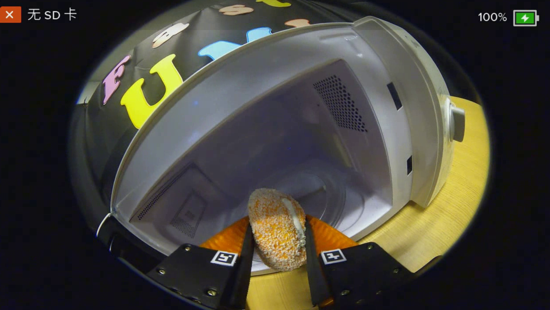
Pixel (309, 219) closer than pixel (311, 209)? yes
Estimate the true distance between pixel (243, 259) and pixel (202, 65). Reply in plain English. The vector from pixel (243, 259) to pixel (202, 65) has a length of 0.596 m.
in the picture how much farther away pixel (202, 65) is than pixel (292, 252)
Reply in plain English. Along the optical axis, pixel (202, 65) is offset behind pixel (292, 252) by 0.283 m.
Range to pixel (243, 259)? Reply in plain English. Pixel (243, 259) lies at roughly 0.064 m from the camera.
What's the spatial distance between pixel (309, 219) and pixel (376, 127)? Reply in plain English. The straight-line distance between pixel (309, 219) and pixel (376, 127) is 0.108 m.
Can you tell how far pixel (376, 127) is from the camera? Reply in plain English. The range from the camera to pixel (376, 127) is 0.079 m.
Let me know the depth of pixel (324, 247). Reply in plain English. The estimated depth of pixel (324, 247) from the camera is 0.073 m.
